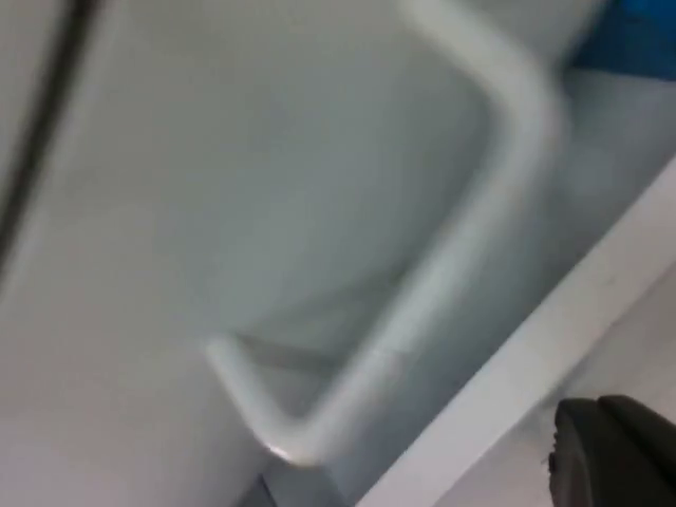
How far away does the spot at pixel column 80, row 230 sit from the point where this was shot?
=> 3.5 inches
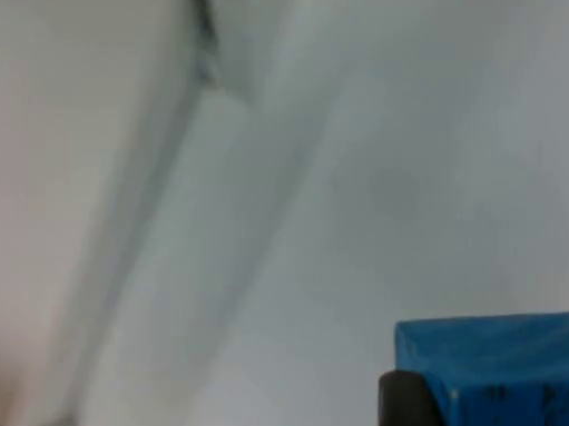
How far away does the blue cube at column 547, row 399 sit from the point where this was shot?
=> 3.6 inches
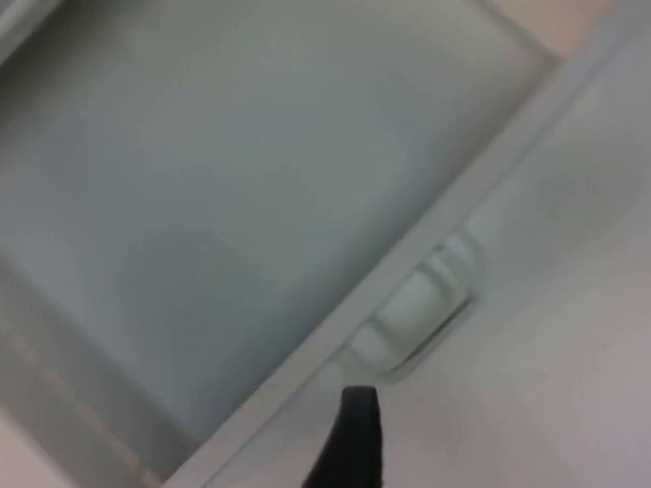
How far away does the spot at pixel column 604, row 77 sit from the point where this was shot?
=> 12.5 inches
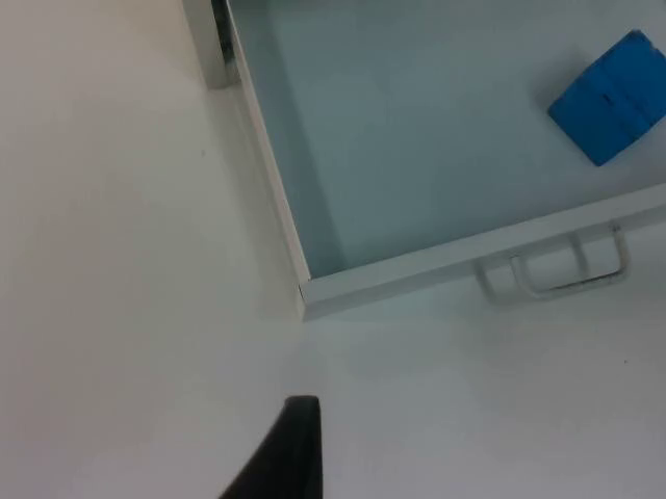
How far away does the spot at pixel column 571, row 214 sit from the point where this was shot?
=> 13.2 inches
